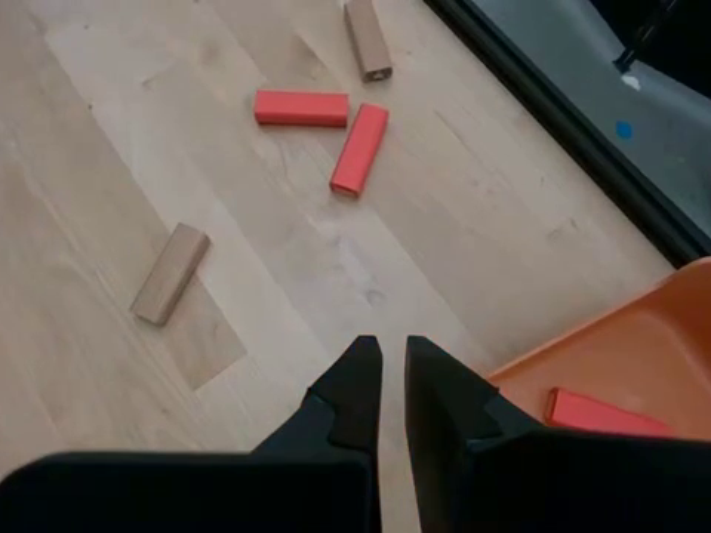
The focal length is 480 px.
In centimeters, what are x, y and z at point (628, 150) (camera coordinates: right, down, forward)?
(76.0, -32.4, 136.1)

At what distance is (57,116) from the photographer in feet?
1.302

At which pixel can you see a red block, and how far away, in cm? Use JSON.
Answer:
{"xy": [597, 410], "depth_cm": 32.5}

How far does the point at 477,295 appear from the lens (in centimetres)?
36.2

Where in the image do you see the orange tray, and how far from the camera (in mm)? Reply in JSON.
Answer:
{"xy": [665, 348], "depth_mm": 350}

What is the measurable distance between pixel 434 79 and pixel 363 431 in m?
0.398

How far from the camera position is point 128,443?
32.6 centimetres

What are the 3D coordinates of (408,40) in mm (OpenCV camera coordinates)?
(46, -199, 425)

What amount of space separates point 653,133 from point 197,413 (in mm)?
1486

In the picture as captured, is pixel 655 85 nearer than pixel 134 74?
No

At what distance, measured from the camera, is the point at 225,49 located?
1.375 feet

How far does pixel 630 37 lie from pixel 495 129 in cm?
131.5

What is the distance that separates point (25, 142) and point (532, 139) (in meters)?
0.423

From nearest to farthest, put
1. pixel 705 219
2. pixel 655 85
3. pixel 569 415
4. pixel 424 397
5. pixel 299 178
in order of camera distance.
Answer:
1. pixel 424 397
2. pixel 569 415
3. pixel 299 178
4. pixel 705 219
5. pixel 655 85

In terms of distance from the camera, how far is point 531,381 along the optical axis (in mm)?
342

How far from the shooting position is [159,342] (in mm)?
346

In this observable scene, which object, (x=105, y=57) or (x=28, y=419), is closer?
(x=28, y=419)

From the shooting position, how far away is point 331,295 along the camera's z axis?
36.0 centimetres

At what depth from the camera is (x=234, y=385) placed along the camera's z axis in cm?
33.9
